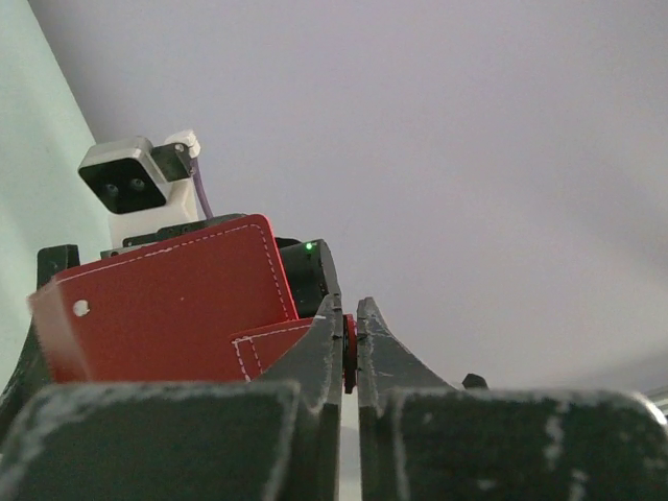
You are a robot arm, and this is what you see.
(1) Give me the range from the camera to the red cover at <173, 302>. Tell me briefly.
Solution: The red cover at <173, 302> sits 17.6 centimeters from the camera.
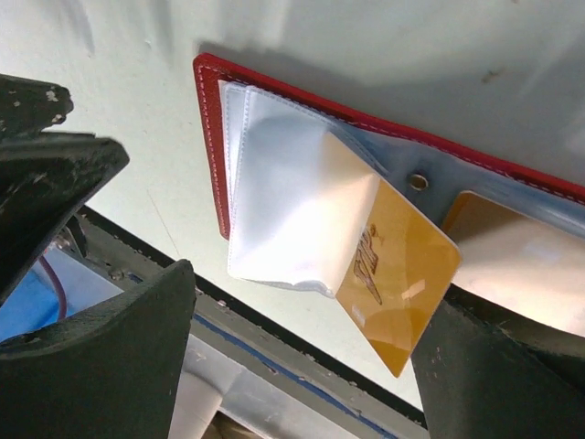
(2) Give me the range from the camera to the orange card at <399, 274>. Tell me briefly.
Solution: The orange card at <399, 274> sits 11.6 centimeters from the camera.
